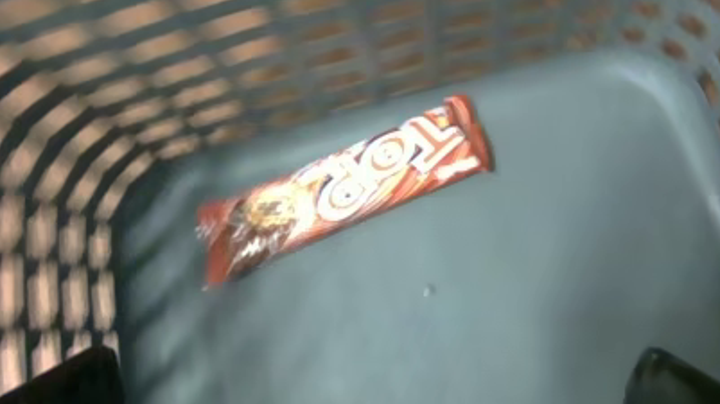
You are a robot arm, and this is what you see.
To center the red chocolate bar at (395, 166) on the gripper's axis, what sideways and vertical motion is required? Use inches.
0.6 inches right, then 2.9 inches down.
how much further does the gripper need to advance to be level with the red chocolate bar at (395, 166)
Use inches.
9.3 inches forward.
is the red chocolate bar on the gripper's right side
yes
